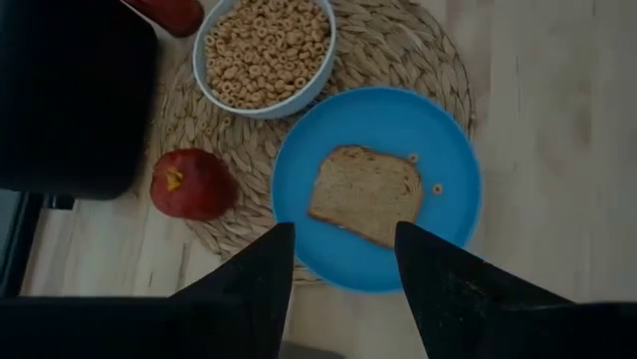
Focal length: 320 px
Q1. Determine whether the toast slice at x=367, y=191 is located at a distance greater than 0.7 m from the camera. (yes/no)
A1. no

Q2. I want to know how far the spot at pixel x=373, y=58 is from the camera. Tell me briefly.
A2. About 0.368 m from the camera.

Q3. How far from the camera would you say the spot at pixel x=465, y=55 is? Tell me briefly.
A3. I'd say 0.354 m.

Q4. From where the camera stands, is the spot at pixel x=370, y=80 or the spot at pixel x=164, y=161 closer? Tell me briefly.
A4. Pretty sure it's the spot at pixel x=164, y=161.

